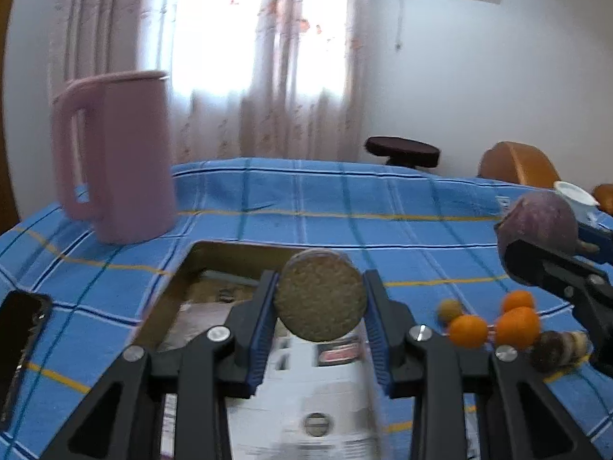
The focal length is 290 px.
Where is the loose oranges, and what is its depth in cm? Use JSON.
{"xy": [516, 325], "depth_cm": 18.6}
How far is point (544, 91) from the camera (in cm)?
181.1
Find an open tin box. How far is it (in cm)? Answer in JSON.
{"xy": [177, 285], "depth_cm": 21.5}
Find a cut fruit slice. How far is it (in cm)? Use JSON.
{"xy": [321, 301], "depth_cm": 10.0}
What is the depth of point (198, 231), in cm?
36.0
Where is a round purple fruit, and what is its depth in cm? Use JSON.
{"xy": [539, 220], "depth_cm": 10.5}
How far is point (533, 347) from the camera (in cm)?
17.7
